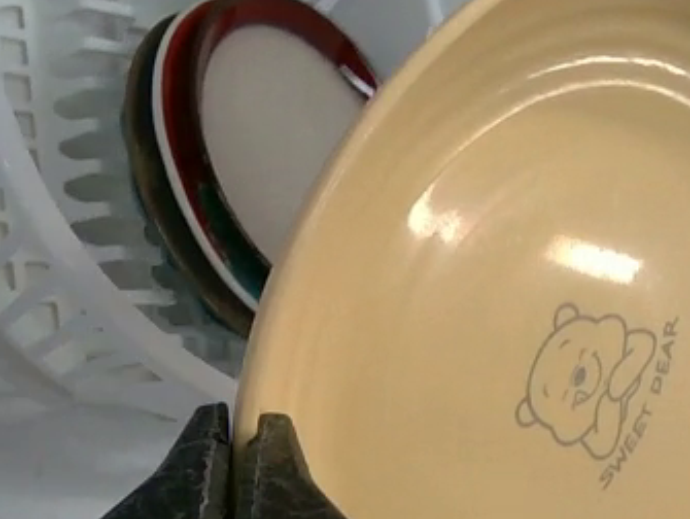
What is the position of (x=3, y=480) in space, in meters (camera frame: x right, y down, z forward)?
(-0.168, 0.108, 0.375)

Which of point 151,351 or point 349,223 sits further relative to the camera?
point 151,351

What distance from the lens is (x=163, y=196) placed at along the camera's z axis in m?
0.388

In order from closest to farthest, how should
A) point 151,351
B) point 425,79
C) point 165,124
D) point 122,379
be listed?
point 425,79, point 151,351, point 122,379, point 165,124

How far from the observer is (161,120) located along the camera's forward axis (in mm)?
394

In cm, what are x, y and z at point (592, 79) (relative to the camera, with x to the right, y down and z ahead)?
(5.1, -3.7, 17.7)

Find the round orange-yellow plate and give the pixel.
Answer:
(623, 291)

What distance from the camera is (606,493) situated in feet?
0.664

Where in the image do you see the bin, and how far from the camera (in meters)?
(25, 85), 0.450 meters

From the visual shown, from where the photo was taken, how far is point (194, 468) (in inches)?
4.23

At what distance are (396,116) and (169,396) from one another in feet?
0.806

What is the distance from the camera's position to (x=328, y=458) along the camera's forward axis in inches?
6.28

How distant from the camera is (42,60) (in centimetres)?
45.6

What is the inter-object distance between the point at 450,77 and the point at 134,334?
0.534ft

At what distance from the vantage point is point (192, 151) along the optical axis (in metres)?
0.397

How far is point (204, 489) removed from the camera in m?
0.099

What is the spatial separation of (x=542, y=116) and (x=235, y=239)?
0.799ft

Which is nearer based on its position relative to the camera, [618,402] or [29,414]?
[618,402]

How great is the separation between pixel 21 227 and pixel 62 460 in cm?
17.9
